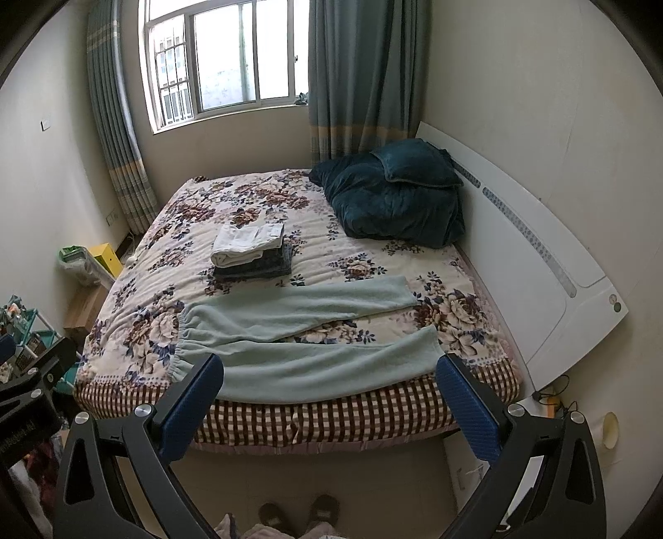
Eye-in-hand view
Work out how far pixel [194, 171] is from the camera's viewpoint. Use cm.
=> about 183.7 centimeters
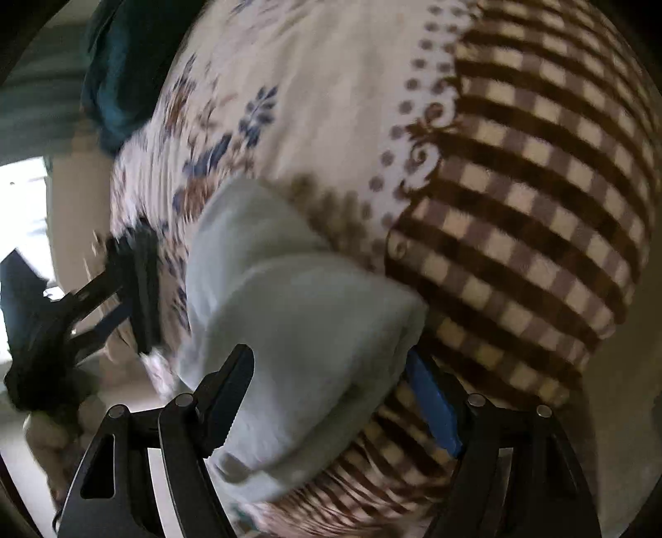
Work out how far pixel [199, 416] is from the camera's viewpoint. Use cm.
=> about 7.2 centimeters
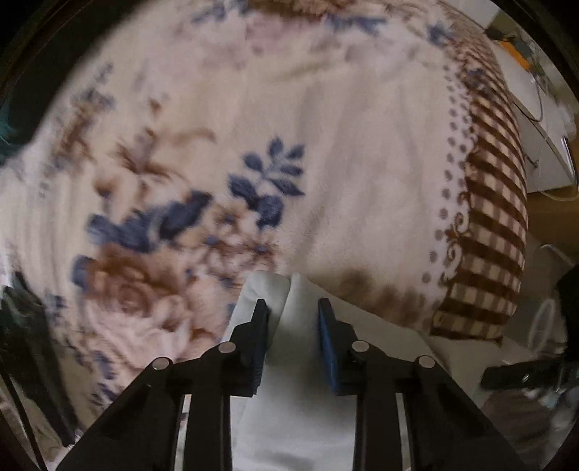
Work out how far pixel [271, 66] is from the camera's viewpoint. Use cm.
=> about 13.4 centimeters
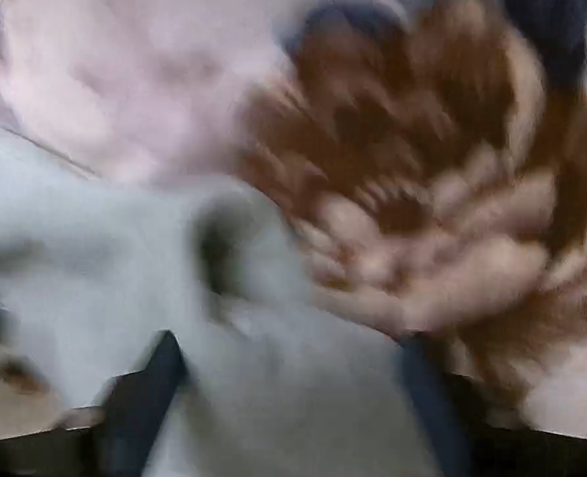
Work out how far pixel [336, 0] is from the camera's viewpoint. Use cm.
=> about 10.2 centimeters
